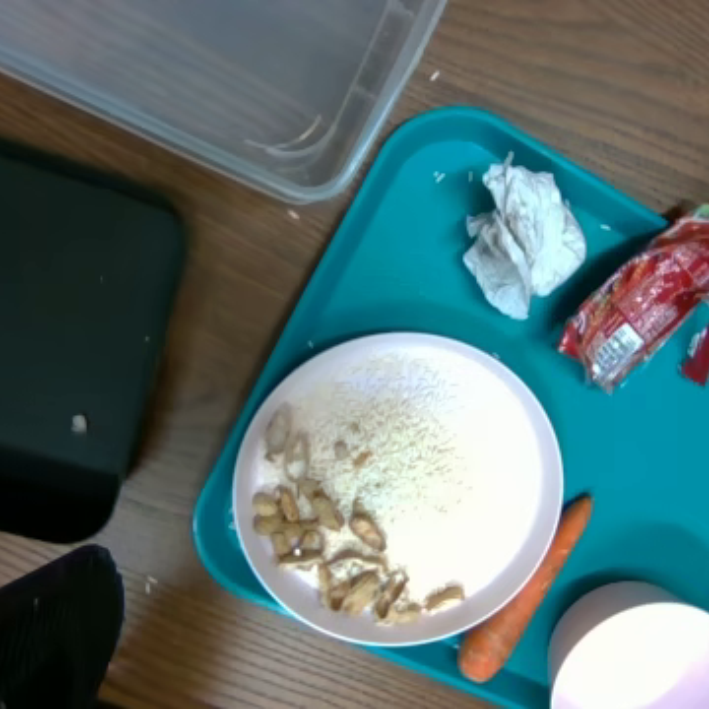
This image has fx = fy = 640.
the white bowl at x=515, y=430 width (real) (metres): 0.187
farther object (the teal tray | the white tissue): teal tray
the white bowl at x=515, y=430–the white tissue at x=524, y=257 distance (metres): 0.103
